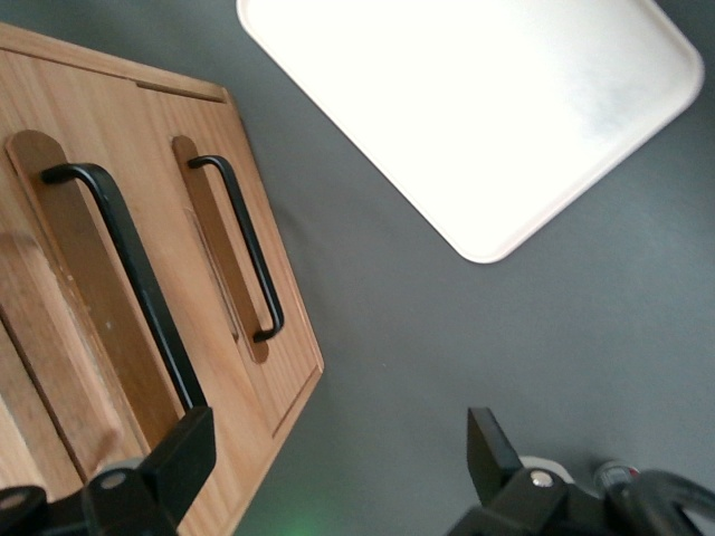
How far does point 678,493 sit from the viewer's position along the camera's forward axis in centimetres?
9.1

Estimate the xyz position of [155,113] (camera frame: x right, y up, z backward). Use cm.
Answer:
(-15.9, 11.9, -32.8)

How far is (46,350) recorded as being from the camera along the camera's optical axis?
0.208 metres

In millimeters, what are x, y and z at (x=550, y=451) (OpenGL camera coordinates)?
(224, -219, -510)

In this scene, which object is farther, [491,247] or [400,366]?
[400,366]

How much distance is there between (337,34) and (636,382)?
0.487m

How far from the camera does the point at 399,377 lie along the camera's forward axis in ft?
1.722

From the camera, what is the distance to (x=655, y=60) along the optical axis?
0.383m

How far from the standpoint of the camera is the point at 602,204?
0.425 meters

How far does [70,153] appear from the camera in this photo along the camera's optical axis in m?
0.240

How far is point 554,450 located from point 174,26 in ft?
2.122

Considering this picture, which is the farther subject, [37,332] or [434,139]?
[434,139]

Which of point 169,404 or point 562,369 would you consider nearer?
point 169,404

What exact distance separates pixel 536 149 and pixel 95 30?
49.8 cm

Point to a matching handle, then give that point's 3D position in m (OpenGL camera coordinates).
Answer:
(254, 247), at (-0.093, 0.018, -0.368)

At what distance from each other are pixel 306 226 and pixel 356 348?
0.526 feet

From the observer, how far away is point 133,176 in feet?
0.940

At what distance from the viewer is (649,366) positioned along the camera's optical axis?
0.460 m
